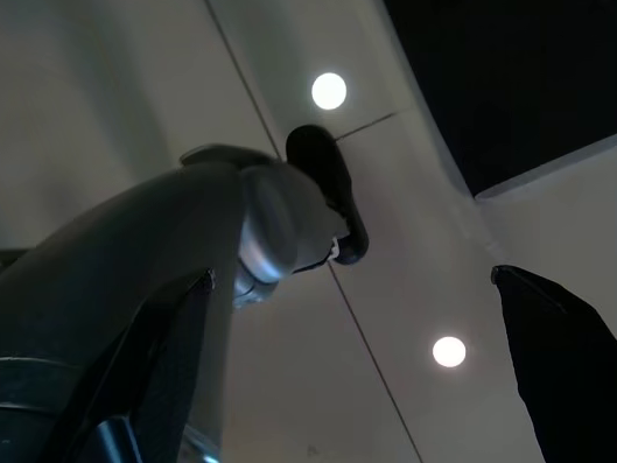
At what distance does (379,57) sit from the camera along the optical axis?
582mm

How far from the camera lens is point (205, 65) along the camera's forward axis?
0.626 meters

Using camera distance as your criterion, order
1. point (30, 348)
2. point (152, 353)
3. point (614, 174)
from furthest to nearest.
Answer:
point (614, 174) → point (30, 348) → point (152, 353)

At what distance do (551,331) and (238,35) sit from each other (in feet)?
1.952

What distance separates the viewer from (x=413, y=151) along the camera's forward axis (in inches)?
23.57

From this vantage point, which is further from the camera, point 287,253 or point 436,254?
point 436,254

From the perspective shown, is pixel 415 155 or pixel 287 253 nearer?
pixel 287 253

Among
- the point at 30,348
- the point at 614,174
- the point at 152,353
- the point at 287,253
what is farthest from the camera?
the point at 614,174

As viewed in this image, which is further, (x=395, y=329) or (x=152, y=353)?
(x=395, y=329)

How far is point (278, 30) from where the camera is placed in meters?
0.593

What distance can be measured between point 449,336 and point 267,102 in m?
0.401

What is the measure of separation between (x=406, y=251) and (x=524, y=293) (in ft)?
1.758

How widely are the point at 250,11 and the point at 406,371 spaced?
0.529 m

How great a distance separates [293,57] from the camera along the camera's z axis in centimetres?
59.8

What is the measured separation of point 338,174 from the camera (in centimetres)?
60.7

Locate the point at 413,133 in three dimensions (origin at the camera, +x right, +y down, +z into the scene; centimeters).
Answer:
(13.4, -12.5, 59.4)

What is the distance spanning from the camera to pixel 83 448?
65mm

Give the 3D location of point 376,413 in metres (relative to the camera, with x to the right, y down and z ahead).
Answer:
(0.099, 0.264, 0.692)

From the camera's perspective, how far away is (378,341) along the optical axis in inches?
26.23

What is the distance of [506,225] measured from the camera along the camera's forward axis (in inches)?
23.37

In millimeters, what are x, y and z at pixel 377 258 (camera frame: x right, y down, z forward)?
(93, 36, 638)

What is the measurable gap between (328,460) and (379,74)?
1.850ft

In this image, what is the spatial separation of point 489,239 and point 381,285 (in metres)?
0.153
